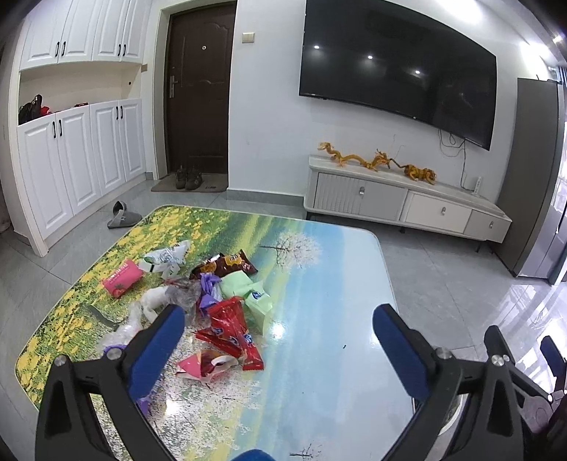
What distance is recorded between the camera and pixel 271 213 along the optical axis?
161.6 centimetres

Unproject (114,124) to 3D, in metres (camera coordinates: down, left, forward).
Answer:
(-0.998, 1.533, 1.466)

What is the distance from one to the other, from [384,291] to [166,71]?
2725 mm

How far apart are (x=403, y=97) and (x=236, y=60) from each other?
116.1cm

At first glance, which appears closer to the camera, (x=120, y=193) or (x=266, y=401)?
(x=266, y=401)

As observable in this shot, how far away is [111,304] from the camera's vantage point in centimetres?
27.4

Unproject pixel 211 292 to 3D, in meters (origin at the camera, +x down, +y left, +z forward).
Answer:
(0.086, 0.100, 0.296)

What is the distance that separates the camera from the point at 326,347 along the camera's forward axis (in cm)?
26.3

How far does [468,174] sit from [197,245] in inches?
79.18

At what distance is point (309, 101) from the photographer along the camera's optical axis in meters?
1.322

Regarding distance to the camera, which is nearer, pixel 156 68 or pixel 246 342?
pixel 246 342

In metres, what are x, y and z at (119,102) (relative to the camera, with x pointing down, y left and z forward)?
(-1.211, 1.508, 1.428)

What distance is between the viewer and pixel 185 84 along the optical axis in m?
1.853

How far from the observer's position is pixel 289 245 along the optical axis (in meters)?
0.457

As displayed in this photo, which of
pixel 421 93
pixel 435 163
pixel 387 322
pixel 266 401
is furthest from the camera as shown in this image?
pixel 435 163

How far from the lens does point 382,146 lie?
139.9 centimetres

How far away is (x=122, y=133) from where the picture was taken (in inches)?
63.21

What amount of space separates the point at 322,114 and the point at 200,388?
1.546m

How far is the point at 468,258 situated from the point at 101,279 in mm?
2021

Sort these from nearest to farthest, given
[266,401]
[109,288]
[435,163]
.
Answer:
[266,401]
[109,288]
[435,163]

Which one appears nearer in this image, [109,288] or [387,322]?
[387,322]

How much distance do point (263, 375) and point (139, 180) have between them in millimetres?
2491

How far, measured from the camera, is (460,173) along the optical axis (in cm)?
138.0
